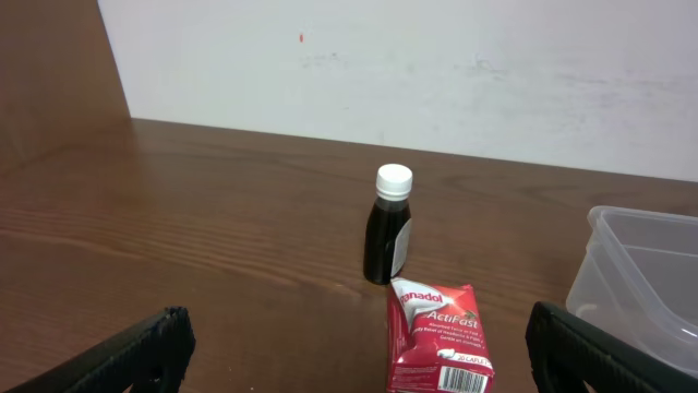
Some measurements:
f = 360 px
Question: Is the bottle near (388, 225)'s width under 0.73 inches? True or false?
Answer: False.

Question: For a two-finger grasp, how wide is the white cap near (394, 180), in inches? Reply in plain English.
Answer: 1.1 inches, roughly.

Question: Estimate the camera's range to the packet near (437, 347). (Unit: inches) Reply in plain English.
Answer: About 9.4 inches from the camera.

